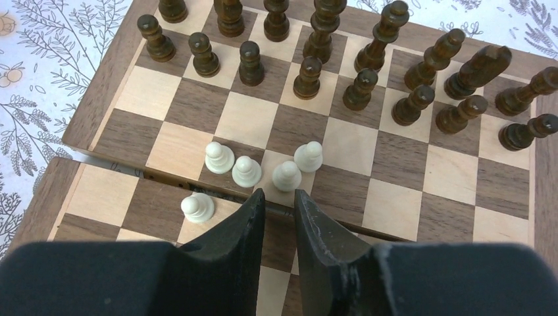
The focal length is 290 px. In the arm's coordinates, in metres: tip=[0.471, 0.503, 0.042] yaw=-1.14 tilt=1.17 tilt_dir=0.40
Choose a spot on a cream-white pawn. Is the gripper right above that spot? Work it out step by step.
Cream-white pawn: at (196, 205)
Going straight down, the gripper lands at: (279, 197)
Error right in the image ≈ -0.039 m
Error up in the image ≈ -0.006 m
Image right, in the arm's axes = (cos(yaw), sin(yaw)) = (cos(-1.14), sin(-1.14)) = (0.418, -0.909)
Image up, in the arm's axes = (-sin(yaw), cos(yaw)) = (0.909, 0.418)
Move = error right × image right + error up × image up = -0.039 × (0.418, -0.909) + (-0.006) × (0.909, 0.418) = (-0.022, 0.033) m
Target = tip + move = (0.471, 0.503) + (-0.022, 0.033) = (0.449, 0.536) m
Length of the move = √((-0.022)² + 0.033²) = 0.040 m
Lined up (within 0.02 m)? 0.040 ≥ 0.02, so no
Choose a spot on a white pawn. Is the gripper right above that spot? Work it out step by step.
White pawn: at (308, 157)
Going straight down, the gripper lands at: (279, 197)
Error right in the image ≈ 0.016 m
Error up in the image ≈ 0.020 m
Image right, in the arm's axes = (cos(yaw), sin(yaw)) = (cos(-1.14), sin(-1.14)) = (0.418, -0.909)
Image up, in the arm's axes = (-sin(yaw), cos(yaw)) = (0.909, 0.418)
Move = error right × image right + error up × image up = 0.016 × (0.418, -0.909) + 0.020 × (0.909, 0.418) = (0.025, -0.006) m
Target = tip + move = (0.471, 0.503) + (0.025, -0.006) = (0.496, 0.497) m
Length of the move = √(0.025² + (-0.006)²) = 0.026 m
Lined up (within 0.02 m)? 0.026 ≥ 0.02, so no
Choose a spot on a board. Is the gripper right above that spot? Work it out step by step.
Board: at (419, 184)
Going straight down, the gripper lands at: (279, 197)
Error right in the image ≈ 0.079 m
Error up in the image ≈ 0.008 m
Image right, in the arm's axes = (cos(yaw), sin(yaw)) = (cos(-1.14), sin(-1.14)) = (0.418, -0.909)
Image up, in the arm's axes = (-sin(yaw), cos(yaw)) = (0.909, 0.418)
Move = error right × image right + error up × image up = 0.079 × (0.418, -0.909) + 0.008 × (0.909, 0.418) = (0.040, -0.068) m
Target = tip + move = (0.471, 0.503) + (0.040, -0.068) = (0.511, 0.435) m
Length of the move = √(0.040² + (-0.068)²) = 0.079 m
Lined up (within 0.02 m)? 0.079 ≥ 0.02, so no
